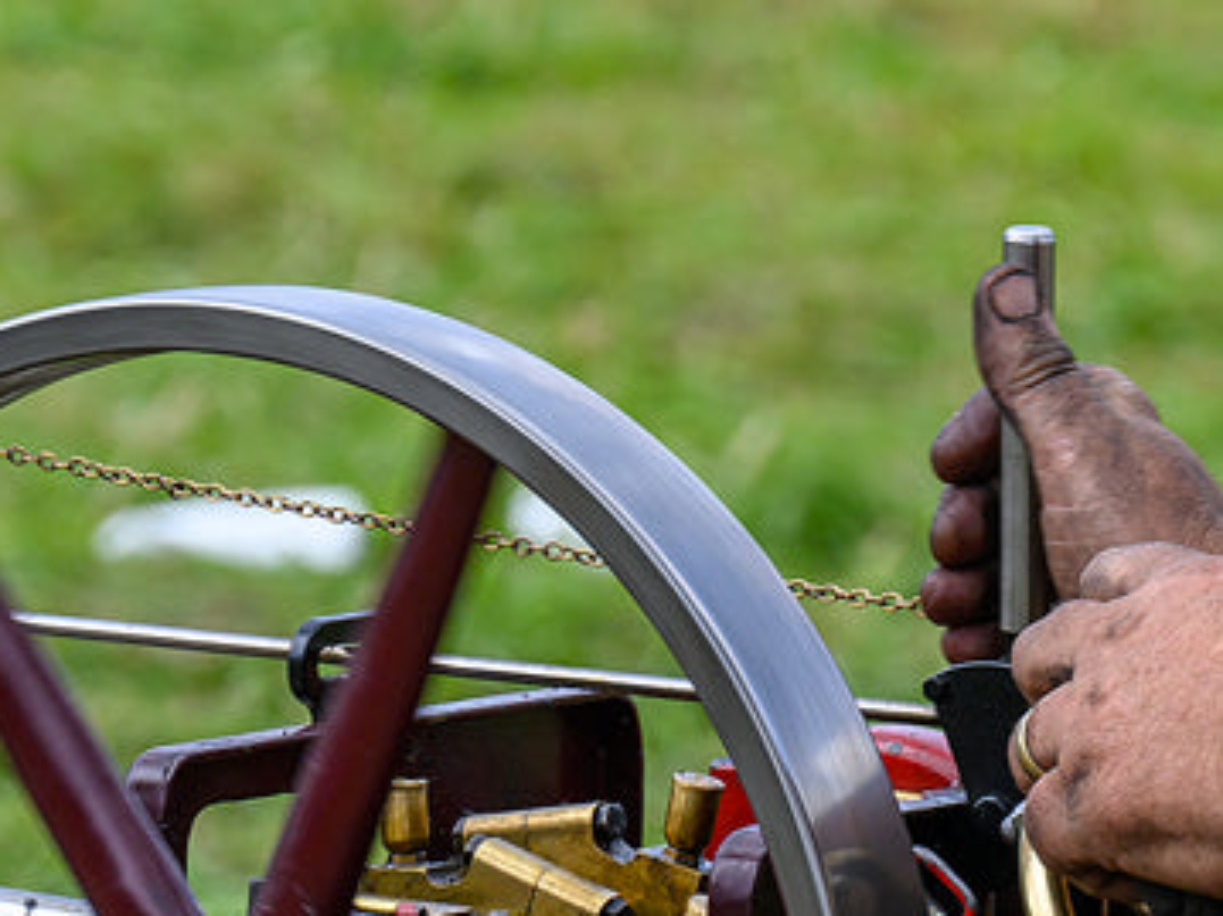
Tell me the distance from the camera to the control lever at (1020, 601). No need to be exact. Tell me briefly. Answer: About 1.5 m from the camera.
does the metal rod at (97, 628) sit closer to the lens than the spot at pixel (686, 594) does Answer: No
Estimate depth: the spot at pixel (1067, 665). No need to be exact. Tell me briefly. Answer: Its depth is about 1.4 m.
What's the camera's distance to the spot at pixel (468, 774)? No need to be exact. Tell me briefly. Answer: Depth: 1.7 m.
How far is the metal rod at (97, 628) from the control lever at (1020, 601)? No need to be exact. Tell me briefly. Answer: That's roughly 0.4 m.
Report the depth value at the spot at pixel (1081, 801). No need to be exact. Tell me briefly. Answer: Somewhere near 1.4 m.
